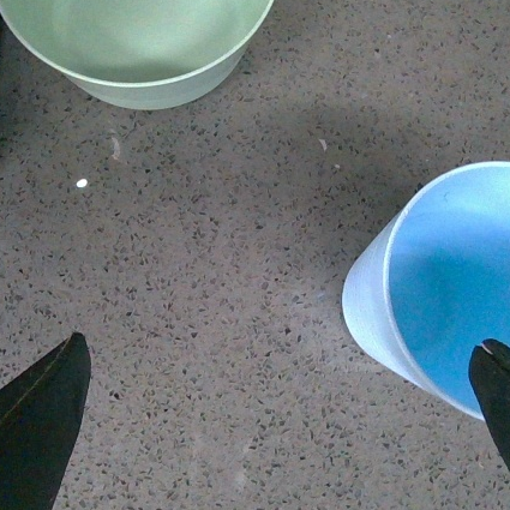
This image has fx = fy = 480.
| fingertips → the cup at column 502, row 252 | 12.2 cm |
